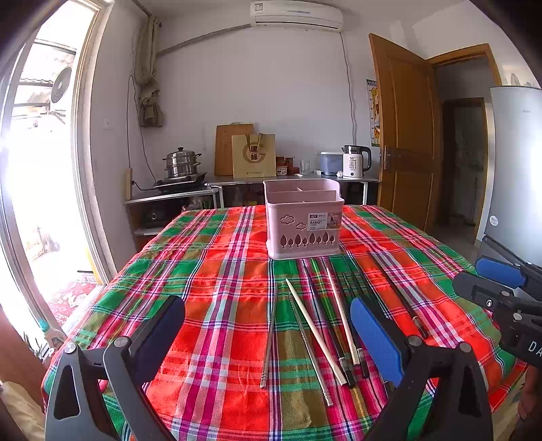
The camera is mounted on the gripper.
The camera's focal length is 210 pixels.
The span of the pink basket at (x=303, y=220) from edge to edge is 14.5 cm.
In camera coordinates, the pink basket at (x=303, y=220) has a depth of 37.9 cm.
